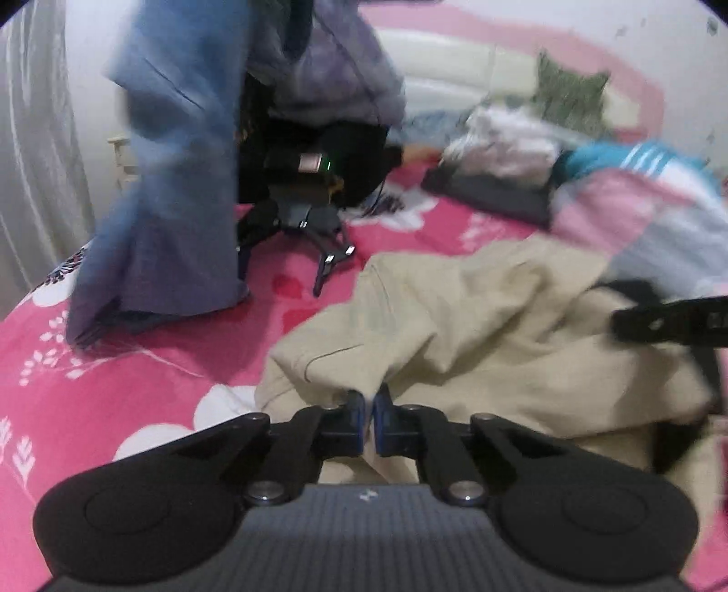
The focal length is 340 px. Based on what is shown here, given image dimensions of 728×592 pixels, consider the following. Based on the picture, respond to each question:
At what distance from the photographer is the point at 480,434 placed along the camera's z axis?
3.18 inches

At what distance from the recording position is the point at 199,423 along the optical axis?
245 millimetres

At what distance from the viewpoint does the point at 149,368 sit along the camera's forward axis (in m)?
0.278

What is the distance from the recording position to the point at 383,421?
3.93 inches

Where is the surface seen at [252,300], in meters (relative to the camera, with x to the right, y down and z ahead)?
(-0.123, -0.006, 0.354)

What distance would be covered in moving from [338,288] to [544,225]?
1.314ft

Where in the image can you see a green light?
(329,165)

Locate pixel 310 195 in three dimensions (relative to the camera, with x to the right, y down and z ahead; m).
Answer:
(-0.070, -0.141, 0.412)

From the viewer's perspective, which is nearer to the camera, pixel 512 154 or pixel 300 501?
pixel 300 501

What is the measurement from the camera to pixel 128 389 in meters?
0.256

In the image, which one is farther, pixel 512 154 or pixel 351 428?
pixel 512 154

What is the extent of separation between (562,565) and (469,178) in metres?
0.675

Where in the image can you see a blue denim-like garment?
[178, 182]

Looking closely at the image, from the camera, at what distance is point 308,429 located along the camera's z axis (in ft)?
0.278

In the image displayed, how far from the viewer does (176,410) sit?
0.250 metres

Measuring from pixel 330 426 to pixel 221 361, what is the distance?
235mm

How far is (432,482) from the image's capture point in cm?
6.1

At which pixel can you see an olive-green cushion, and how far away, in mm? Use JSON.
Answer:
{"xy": [569, 98], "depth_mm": 848}

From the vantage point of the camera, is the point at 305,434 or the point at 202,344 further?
the point at 202,344

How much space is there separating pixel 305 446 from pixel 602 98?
1.317 meters
